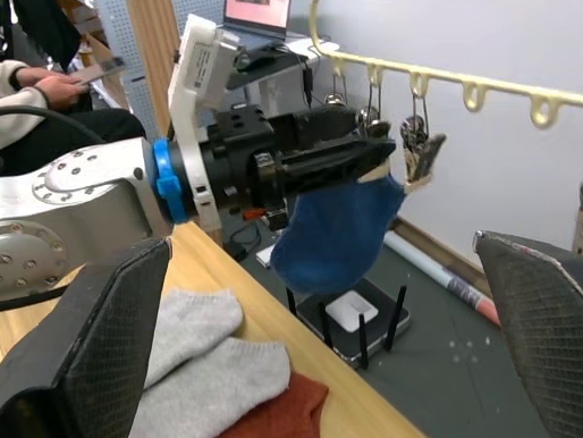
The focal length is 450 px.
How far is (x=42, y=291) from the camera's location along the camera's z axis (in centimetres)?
24.0

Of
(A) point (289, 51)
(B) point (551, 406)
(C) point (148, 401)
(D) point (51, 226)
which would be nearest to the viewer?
(B) point (551, 406)

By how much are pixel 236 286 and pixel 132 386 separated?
0.402 m

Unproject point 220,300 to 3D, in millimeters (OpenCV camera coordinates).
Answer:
(-72, 82, 454)

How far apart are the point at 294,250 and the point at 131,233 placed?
5.44 inches

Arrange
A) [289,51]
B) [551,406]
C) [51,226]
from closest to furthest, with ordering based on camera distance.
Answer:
[551,406], [51,226], [289,51]

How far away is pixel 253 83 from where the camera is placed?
1108 millimetres

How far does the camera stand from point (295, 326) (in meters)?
0.434

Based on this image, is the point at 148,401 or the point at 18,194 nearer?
the point at 18,194

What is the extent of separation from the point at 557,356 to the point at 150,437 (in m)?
0.333

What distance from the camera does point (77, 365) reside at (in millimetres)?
61

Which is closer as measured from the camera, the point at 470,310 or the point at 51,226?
the point at 51,226

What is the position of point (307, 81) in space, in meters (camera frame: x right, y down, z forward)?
(0.044, -0.371, 1.173)

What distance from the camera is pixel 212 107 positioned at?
247 millimetres

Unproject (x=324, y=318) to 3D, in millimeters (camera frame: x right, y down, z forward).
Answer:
(85, 252, 1138)

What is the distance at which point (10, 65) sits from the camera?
3.068 feet

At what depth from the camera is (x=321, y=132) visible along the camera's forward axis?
300mm

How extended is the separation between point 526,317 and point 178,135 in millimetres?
202

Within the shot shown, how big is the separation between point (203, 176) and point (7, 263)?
0.358 ft

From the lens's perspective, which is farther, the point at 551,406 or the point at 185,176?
the point at 185,176

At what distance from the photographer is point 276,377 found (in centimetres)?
37.1

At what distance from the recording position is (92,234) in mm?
241

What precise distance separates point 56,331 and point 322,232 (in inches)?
11.04
